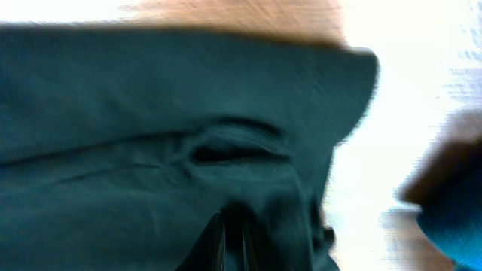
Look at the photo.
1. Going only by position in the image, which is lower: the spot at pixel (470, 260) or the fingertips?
the spot at pixel (470, 260)
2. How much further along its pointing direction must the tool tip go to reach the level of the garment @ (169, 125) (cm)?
1.1
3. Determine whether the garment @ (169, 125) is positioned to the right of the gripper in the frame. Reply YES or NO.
NO
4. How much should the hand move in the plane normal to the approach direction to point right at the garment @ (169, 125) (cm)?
left 2.5, then up 3.7
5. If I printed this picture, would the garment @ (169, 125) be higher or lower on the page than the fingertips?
higher
